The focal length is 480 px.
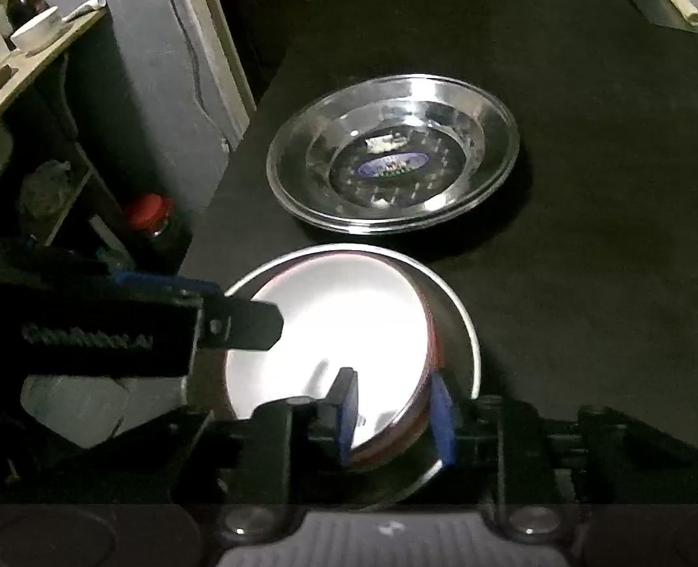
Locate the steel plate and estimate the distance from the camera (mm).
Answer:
(392,155), 332 mm

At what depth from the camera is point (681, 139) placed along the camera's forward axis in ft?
0.983

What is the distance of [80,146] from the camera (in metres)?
1.113

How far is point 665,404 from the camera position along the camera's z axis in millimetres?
197

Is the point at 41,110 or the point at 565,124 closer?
the point at 565,124

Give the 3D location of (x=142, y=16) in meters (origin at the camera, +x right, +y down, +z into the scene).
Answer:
(-0.491, -0.601, 0.920)

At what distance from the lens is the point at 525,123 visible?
0.341m

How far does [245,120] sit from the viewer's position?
1.181 metres

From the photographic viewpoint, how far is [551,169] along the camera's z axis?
0.306 metres

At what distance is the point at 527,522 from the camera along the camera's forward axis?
0.052 m

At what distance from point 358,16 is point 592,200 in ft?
1.268

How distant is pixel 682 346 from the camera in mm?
211

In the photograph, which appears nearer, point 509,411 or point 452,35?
point 509,411

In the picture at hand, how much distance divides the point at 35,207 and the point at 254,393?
119.6 centimetres

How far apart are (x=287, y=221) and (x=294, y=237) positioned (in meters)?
0.017

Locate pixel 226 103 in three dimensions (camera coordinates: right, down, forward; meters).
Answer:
(-0.311, -0.442, 1.124)

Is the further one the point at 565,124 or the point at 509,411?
the point at 565,124

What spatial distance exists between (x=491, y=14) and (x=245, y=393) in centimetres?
48.9
